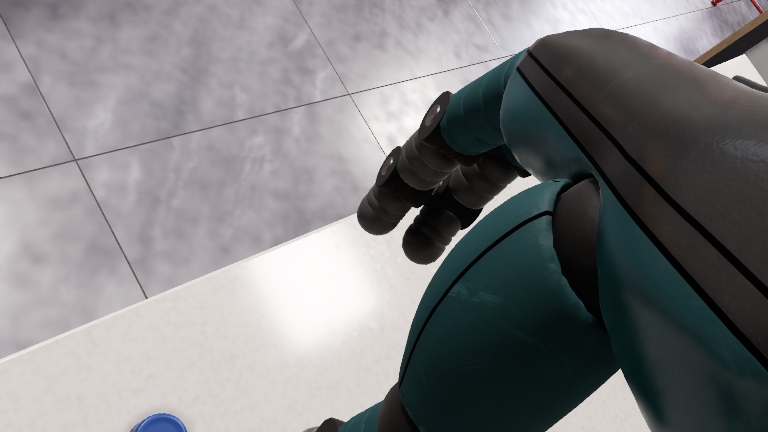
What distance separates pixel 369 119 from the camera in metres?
1.91

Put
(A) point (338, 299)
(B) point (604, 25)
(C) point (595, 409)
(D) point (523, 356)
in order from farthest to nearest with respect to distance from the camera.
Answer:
1. (B) point (604, 25)
2. (C) point (595, 409)
3. (A) point (338, 299)
4. (D) point (523, 356)

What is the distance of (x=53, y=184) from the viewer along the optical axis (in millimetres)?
1337

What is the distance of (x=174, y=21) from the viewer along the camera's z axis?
1.69 meters

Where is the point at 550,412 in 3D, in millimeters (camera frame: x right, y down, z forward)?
(24, 29, 96)

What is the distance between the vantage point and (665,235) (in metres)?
0.07

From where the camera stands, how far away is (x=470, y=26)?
7.895 ft

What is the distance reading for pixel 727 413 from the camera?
2.39 inches

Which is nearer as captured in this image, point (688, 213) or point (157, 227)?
point (688, 213)

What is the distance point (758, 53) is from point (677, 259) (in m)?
2.52

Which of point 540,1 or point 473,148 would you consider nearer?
point 473,148

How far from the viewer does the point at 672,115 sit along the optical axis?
81 millimetres

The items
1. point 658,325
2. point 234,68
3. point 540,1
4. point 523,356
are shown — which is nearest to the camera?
point 658,325

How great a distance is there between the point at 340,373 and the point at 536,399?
380mm

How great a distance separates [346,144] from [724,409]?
1777mm

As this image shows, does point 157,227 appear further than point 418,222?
Yes

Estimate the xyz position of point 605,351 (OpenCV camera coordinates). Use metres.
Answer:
(0.030, 0.018, 0.089)

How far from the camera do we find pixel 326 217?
1672mm

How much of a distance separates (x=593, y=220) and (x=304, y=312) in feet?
1.30

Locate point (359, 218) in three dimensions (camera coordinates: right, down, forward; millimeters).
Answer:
(-8, 1, 205)

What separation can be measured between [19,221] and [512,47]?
1836mm

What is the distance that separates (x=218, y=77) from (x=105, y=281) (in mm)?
629

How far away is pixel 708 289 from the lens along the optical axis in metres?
0.06
